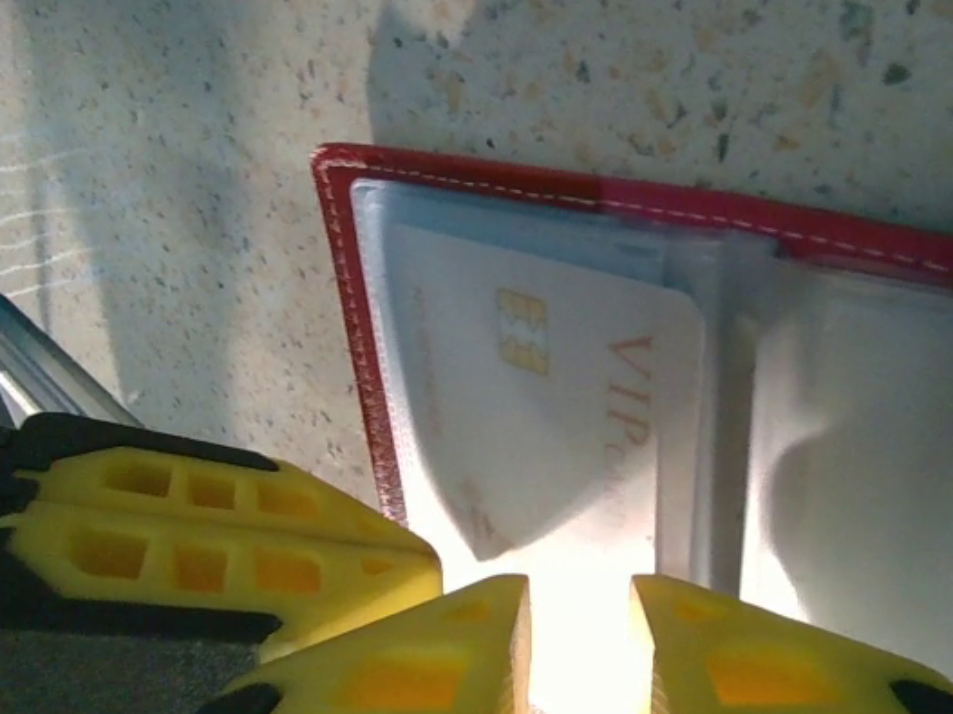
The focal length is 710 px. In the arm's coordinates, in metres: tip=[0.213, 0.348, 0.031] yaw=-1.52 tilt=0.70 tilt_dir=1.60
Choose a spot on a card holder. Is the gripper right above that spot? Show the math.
Card holder: pixel (792, 411)
Spot straight below the gripper: (645, 549)
Gap right in the picture ≈ 0.017 m
Gap up in the picture ≈ 0.028 m
Picture right, in the arm's axes = (cos(yaw), sin(yaw)) = (cos(-1.52), sin(-1.52)) = (0.051, -0.999)
Picture up, in the arm's axes = (-sin(yaw), cos(yaw)) = (0.999, 0.051)
Move = gap right × picture right + gap up × picture up = 0.017 × (0.051, -0.999) + 0.028 × (0.999, 0.051) = (0.029, -0.016) m
Target = tip + move = (0.213, 0.348) + (0.029, -0.016) = (0.242, 0.332) m
Distance to move = √(0.029² + (-0.016)²) = 0.033 m
Lined up (within 0.02 m)? 0.033 ≥ 0.02, so no
